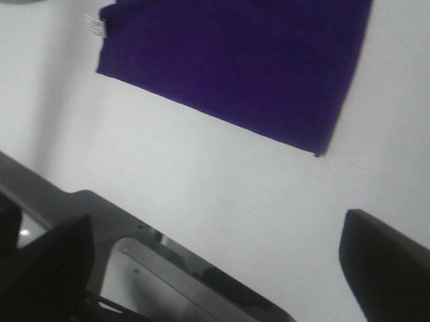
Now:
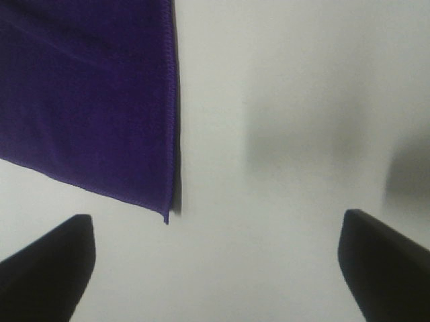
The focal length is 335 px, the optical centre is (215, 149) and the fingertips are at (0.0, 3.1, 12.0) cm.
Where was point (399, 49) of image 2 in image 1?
out of view
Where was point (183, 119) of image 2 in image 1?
[351, 90]
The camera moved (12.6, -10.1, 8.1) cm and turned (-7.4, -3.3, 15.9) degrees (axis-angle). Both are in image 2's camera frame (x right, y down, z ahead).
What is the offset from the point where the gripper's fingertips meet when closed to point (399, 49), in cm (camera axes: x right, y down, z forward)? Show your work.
Match in image 1: out of view, so can't triangulate
Depth by eye ≈ 12.7 cm
Right of the camera = (x - centre x) · depth / focal length = (399 - 215) · 12.7 / 335 = 7.0 cm
Down from the camera = (y - centre y) · depth / focal length = (49 - 149) · 12.7 / 335 = -3.8 cm
From the fingertips = (right, down, depth) - fingertips = (7.0, -3.8, 12.7) - (0.0, 3.1, 12.0) = (7.0, -6.9, 0.7) cm
Is that point where the fingertips would close? no
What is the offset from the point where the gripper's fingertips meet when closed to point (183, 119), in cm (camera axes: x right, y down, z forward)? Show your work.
Match in image 1: (351, 90)
Lens distortion: small
With the camera's turn undone = (351, 90) rotated by (7.4, 3.3, -15.9) degrees = (351, 2)
Shift in x = 351 - 183 = 168 px
Pixels from centre = 351 - 215 = 136 px
Depth = (focal length · move right - pixels from centre · move ahead) / shift = (335 · 12.6 - 136 · 8.1) / 168 = (4221 - 1101.6) / 168 = 3119.4 / 168 = 18.6 cm
Right of the camera = (x - centre x) · depth / focal length = (183 - 215) · 18.6 / 335 = -1.8 cm
Down from the camera = (y - centre y) · depth / focal length = (119 - 149) · 18.6 / 335 = -1.7 cm
From the fingertips = (right, down, depth) - fingertips = (-1.8, -1.7, 18.6) - (0.0, 3.1, 12.0) = (-1.8, -4.8, 6.6) cm
Is that point where the fingertips would close? no
